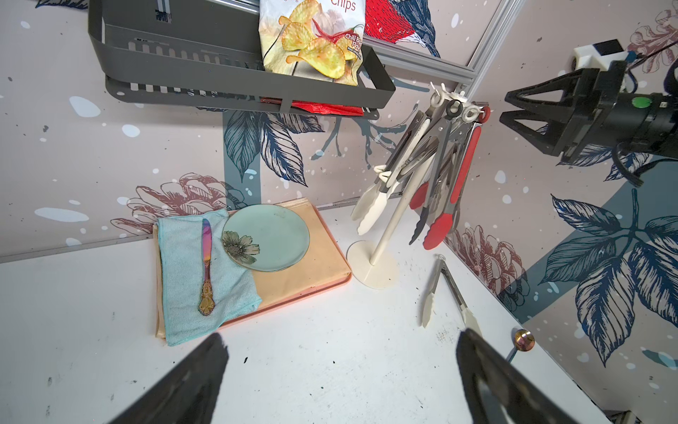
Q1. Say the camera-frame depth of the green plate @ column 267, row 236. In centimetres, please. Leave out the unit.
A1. 57.4

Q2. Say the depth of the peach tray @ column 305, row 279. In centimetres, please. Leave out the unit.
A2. 52.2

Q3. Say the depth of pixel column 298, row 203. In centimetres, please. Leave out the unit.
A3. 68.8

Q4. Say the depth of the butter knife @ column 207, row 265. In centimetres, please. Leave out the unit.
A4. 48.2

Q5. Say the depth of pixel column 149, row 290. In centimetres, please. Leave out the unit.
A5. 43.1

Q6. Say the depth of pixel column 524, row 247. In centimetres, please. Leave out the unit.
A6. 65.3

